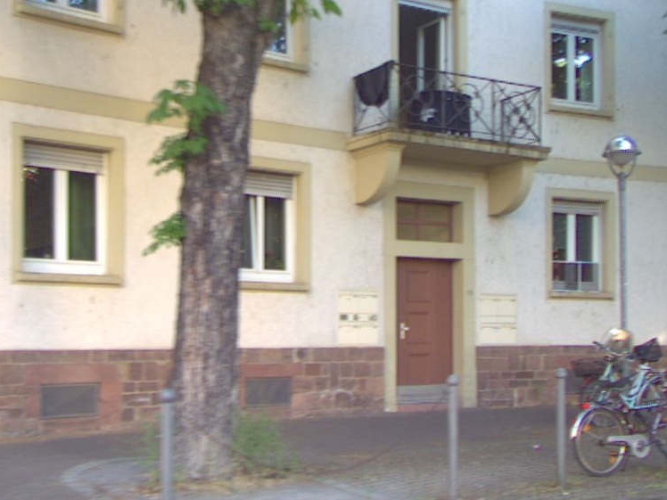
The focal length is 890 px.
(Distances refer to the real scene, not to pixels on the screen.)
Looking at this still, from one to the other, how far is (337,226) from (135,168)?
3.33m

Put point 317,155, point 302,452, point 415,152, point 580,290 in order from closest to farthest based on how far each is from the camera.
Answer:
point 302,452
point 317,155
point 415,152
point 580,290

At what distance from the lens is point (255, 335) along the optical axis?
12.1 meters

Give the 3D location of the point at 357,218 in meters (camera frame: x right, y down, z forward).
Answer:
(0.32, -0.44, 13.40)

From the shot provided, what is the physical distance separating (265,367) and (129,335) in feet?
6.92

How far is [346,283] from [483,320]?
2730 mm

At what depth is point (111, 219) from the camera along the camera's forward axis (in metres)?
10.9

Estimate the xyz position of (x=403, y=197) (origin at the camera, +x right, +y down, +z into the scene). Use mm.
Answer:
(1038, -778, 14194)

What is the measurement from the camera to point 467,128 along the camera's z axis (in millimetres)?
13582

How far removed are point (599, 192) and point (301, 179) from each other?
19.1 feet

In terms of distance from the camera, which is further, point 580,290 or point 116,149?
point 580,290

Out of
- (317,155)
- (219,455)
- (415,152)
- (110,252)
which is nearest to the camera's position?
(219,455)

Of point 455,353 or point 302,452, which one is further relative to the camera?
point 455,353

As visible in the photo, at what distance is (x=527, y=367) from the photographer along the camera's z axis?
49.2 feet

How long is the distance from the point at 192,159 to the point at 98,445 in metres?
3.44

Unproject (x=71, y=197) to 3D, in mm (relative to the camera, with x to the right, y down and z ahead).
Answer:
(-3359, -663, 11074)

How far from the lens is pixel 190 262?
7.45 meters

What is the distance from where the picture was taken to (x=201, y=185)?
24.3 ft

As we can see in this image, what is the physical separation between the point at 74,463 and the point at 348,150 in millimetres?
6906

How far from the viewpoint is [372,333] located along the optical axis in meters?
13.4

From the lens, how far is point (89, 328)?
34.3ft

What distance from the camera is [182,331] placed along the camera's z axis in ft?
24.5
